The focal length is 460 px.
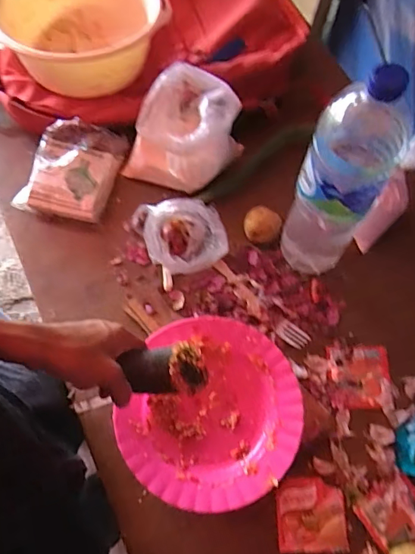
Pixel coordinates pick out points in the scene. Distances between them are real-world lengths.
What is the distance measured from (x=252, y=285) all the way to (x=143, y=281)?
6.06 inches

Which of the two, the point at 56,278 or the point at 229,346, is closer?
the point at 229,346

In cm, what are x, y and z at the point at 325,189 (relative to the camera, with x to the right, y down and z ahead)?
(11.8, -8.8, 46.7)

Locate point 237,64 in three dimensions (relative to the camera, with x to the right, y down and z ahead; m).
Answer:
(0.047, -0.328, 0.726)

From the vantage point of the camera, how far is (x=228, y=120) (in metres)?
0.628

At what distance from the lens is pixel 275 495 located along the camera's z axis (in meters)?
0.552

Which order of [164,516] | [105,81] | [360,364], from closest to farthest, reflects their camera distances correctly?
[164,516] → [360,364] → [105,81]

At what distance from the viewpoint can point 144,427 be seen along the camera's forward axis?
0.548 m

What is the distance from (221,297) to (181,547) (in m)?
0.315

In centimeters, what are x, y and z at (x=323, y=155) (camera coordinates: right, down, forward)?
(11.6, -12.1, 46.8)

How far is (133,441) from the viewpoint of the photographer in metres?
0.536

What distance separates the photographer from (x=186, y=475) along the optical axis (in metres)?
0.531

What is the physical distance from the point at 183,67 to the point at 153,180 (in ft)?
0.547

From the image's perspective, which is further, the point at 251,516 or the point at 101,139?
the point at 101,139

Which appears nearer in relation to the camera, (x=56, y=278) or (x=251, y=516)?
(x=251, y=516)

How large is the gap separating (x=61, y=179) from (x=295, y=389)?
429 millimetres

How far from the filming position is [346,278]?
667 millimetres

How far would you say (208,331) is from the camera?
1.917ft

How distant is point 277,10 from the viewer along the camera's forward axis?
2.501ft

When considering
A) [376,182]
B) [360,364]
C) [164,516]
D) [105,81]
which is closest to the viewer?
[376,182]

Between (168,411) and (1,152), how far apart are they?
1.608 feet

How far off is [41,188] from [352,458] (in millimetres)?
555

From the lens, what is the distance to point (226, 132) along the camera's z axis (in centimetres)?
63.4
